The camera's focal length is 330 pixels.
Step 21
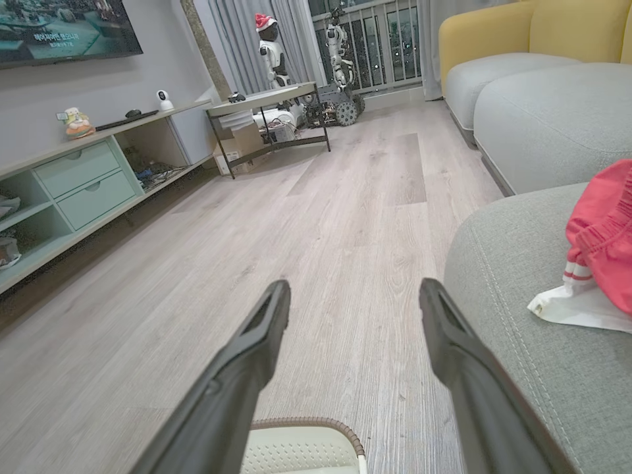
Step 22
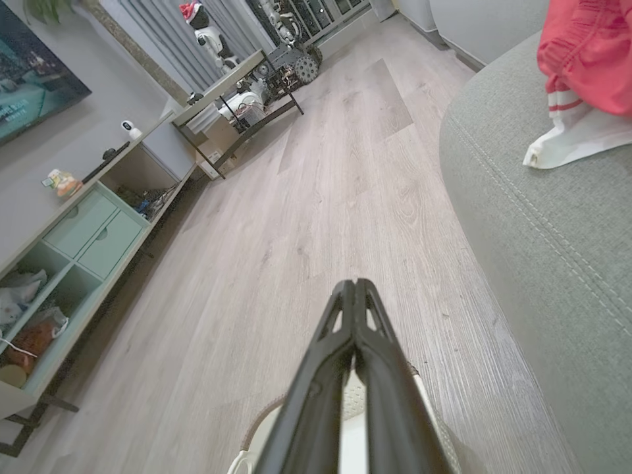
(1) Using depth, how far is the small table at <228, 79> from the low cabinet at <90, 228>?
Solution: roughly 1.12 metres
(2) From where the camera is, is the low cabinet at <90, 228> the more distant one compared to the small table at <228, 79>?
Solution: no
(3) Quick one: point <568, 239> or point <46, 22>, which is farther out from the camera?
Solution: point <46, 22>
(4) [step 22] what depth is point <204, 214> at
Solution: roughly 2.05 metres
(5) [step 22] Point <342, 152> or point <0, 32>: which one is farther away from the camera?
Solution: point <0, 32>
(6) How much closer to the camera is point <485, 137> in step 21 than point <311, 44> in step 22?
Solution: 1.83 metres
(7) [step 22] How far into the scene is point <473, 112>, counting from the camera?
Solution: roughly 0.37 metres
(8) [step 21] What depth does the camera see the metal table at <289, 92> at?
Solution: roughly 2.05 metres
